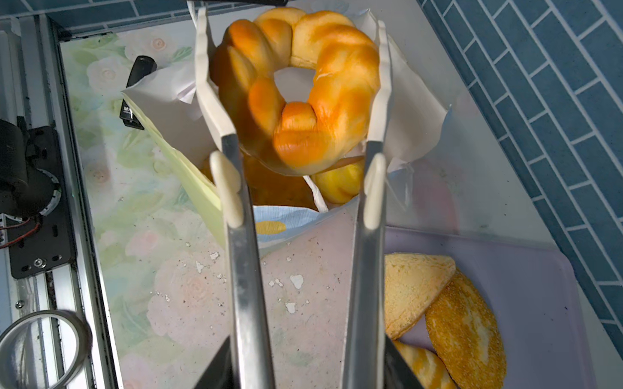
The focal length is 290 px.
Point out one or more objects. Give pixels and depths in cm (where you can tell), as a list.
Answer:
- seeded loaf (462, 341): 39.9 cm
- ring bun (332, 91)
- lavender tray (543, 269): 50.1 cm

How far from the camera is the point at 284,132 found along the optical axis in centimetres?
14.3

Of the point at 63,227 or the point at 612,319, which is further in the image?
the point at 612,319

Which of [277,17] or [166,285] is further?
[166,285]

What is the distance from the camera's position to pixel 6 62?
43.8cm

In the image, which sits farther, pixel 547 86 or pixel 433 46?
pixel 433 46

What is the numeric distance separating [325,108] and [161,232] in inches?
14.52

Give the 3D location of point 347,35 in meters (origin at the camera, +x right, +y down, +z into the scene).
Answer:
(0.019, -0.078, 0.150)

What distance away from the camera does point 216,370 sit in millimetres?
77

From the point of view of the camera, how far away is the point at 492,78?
0.557 meters

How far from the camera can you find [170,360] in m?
0.381

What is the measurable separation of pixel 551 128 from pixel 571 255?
8.46 inches

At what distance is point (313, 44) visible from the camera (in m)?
0.157

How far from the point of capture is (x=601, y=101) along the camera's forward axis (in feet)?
1.392

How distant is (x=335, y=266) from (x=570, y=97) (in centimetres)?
43.8

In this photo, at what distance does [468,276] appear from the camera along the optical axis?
1.591ft

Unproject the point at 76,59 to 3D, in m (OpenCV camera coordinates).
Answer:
(-0.397, -0.213, 0.466)

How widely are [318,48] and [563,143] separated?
1.717 feet
